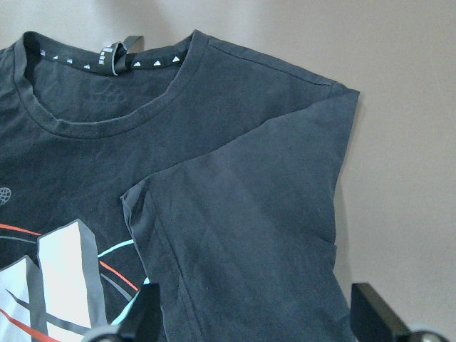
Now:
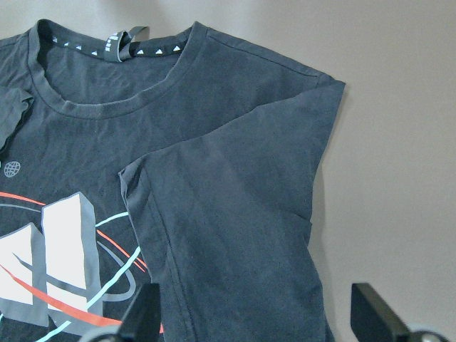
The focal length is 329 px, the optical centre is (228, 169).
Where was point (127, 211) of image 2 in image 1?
[132, 239]
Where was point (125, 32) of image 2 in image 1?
[119, 43]
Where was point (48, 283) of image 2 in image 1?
[48, 323]
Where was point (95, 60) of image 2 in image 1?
[88, 74]
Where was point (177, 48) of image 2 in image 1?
[177, 58]
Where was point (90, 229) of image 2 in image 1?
[92, 260]
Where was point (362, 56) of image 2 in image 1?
[374, 62]
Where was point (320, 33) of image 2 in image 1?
[328, 39]
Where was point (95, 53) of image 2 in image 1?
[87, 66]
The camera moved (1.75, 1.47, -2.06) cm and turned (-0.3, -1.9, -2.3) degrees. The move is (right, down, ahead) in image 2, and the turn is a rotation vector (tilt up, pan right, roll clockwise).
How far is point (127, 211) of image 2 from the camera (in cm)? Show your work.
Match in image 1: (132, 239)
Lens distortion: small
Corrected for the turn = (132, 239) rotated by (0.3, 1.9, 2.3) degrees = (141, 233)
Disparity in y = 233 - 211 = 22 px
Pixels from centre = 233 - 169 = 64 px
Depth = (focal length · move down - pixels from centre · move ahead) / disparity = (329 · 1.47 - 64 · (-2.06)) / 22 = (483.63 - (-131.84)) / 22 = 615.47 / 22 = 28.0 cm
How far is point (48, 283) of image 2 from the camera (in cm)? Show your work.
Match in image 1: (48, 323)
Lens distortion: small
Corrected for the turn = (48, 323) rotated by (0.3, 1.9, 2.3) degrees = (56, 311)
Disparity in y = 311 - 283 = 28 px
Pixels from centre = 311 - 169 = 142 px
Depth = (focal length · move down - pixels from centre · move ahead) / disparity = (329 · 1.47 - 142 · (-2.06)) / 28 = (483.63 - (-292.52)) / 28 = 776.15 / 28 = 27.7 cm
